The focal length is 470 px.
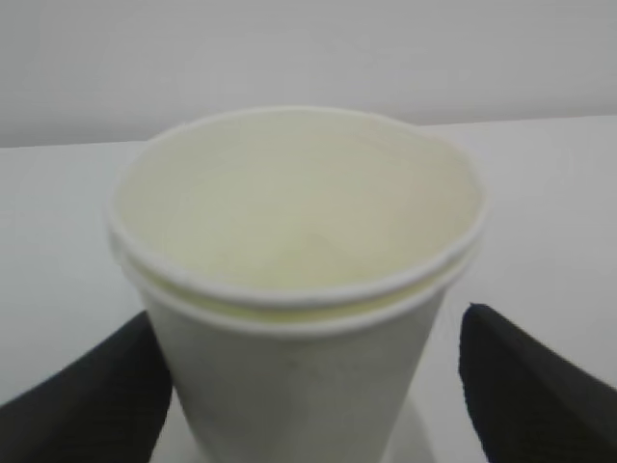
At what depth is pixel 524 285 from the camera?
0.199 meters

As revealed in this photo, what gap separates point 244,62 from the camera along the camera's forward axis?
315 mm

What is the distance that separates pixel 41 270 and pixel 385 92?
0.253m

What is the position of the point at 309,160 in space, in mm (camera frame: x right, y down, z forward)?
(0, -14, 122)

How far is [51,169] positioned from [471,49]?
28.8cm

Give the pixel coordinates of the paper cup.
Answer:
[299, 375]

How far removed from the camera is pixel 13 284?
0.186 metres

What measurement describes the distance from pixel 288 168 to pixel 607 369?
13.1 centimetres

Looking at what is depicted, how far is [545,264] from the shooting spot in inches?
8.30

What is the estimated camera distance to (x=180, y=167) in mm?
106

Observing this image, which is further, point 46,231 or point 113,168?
point 113,168

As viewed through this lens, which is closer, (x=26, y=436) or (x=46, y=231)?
(x=26, y=436)

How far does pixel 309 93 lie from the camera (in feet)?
1.108

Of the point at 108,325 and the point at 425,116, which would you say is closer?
the point at 108,325

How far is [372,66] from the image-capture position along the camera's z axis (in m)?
0.335

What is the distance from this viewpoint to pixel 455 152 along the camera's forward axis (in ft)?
1.000

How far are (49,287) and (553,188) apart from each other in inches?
10.17

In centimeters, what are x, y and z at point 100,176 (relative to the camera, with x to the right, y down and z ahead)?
(-11.4, -2.2, 26.3)
